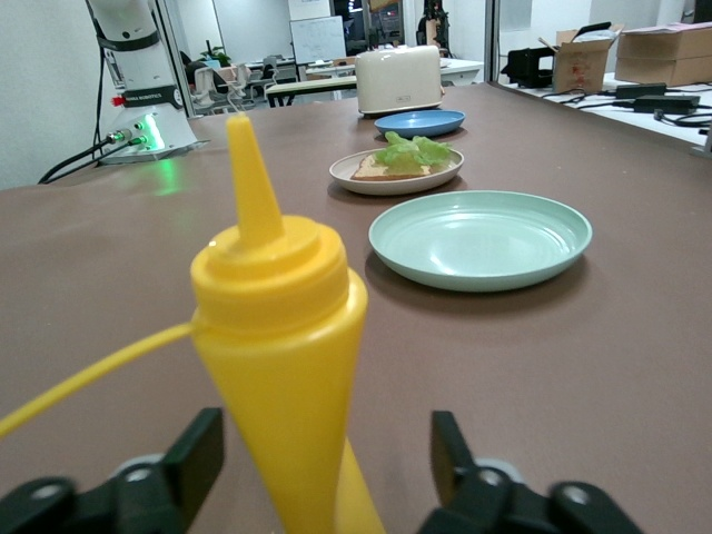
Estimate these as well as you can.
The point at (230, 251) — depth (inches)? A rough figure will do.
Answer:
4 inches.
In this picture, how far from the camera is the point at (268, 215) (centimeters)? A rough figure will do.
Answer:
10 centimeters.
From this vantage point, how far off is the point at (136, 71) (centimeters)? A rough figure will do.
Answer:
97 centimeters.
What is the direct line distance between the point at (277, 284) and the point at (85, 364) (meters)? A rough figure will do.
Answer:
0.30 meters.
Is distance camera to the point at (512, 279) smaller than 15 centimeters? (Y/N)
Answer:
N.
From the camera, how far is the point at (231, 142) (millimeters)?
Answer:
97 millimeters.
